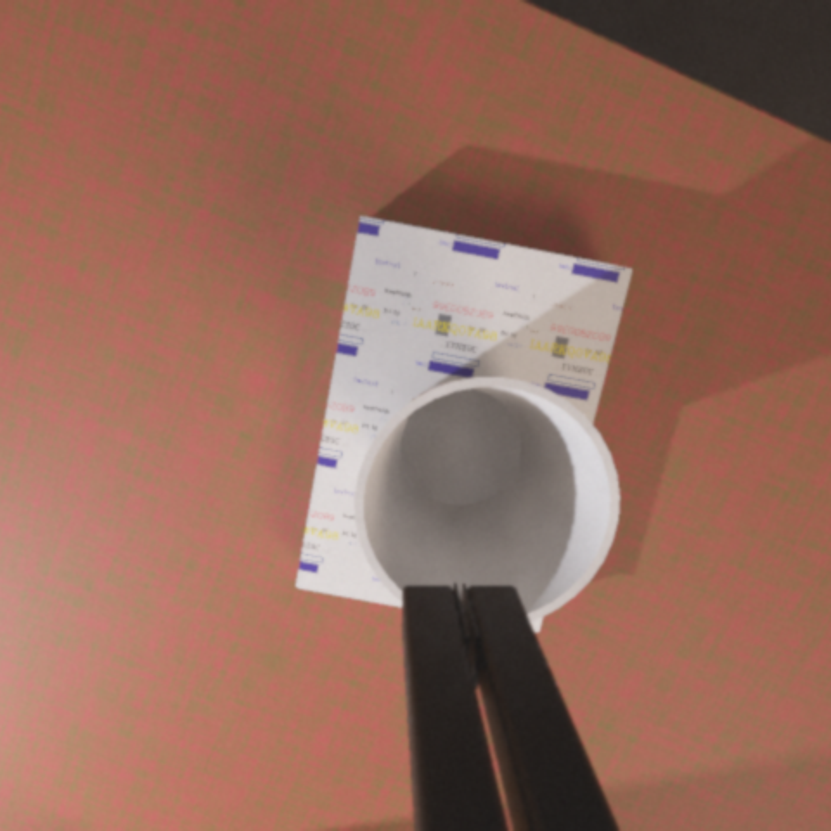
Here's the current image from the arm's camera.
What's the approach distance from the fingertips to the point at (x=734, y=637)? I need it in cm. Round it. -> 19 centimeters in the pointing direction.
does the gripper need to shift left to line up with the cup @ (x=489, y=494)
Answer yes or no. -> no
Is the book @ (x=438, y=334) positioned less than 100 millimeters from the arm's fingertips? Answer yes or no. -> no
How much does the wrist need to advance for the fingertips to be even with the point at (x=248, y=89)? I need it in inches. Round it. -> 8 inches forward.
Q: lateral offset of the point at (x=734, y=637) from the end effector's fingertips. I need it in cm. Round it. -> 17 centimeters to the right or so.
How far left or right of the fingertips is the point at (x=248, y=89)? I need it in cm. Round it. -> It's 7 centimeters to the left.
